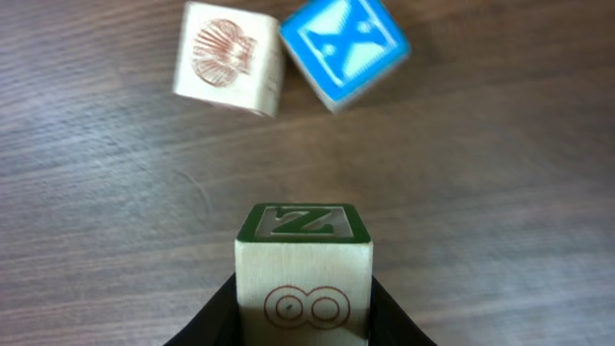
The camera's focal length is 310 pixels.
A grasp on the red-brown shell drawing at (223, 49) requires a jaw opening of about 19 millimeters.
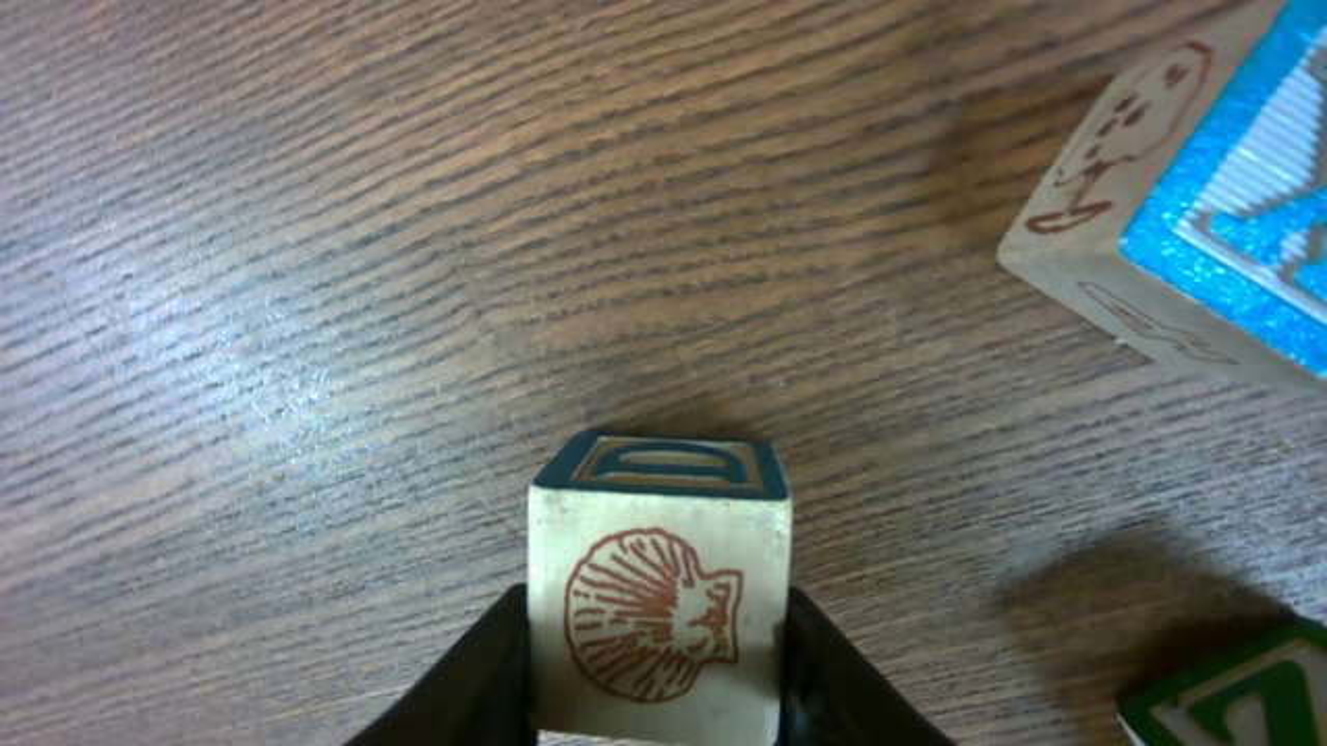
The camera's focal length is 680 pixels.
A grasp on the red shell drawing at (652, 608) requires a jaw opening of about 19 millimeters.
